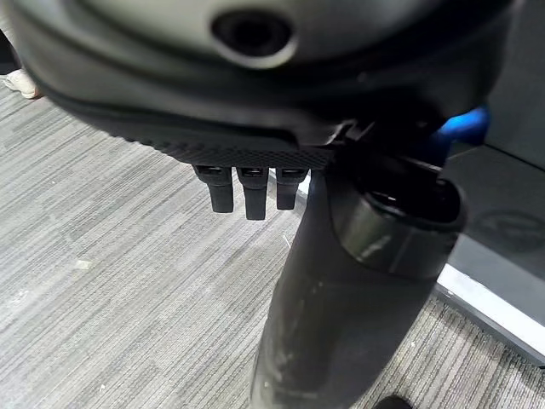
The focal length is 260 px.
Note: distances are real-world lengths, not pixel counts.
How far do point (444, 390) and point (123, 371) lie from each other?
1.832 ft

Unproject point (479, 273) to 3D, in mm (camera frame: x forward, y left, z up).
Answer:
(403, -306, -91)

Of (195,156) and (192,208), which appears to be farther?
(192,208)

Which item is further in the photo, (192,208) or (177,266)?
(192,208)

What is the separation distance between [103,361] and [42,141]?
74.9 cm

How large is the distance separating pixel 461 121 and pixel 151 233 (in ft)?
2.15

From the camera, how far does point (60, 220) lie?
646 mm

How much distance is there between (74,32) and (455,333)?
0.60 metres

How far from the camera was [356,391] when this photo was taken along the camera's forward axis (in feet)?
0.23

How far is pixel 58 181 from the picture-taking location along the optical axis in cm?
71.7

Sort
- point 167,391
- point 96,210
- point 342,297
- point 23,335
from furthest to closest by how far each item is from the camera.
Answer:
point 96,210, point 23,335, point 167,391, point 342,297

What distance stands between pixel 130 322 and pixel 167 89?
0.59m

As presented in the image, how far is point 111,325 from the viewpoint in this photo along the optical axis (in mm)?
506

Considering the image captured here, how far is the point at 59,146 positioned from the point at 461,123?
3.467ft

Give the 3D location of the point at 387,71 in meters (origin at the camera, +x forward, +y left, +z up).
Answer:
(0.047, -0.019, 0.026)

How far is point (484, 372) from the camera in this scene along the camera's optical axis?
43.8 cm

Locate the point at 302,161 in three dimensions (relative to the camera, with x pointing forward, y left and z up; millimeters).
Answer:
(67, -5, 14)

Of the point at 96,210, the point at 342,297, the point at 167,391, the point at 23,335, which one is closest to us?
the point at 342,297

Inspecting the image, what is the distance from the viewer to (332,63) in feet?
0.15

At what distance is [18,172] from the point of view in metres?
0.75

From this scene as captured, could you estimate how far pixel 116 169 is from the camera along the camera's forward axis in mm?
726

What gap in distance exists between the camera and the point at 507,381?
42.9cm

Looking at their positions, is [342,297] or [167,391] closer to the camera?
[342,297]
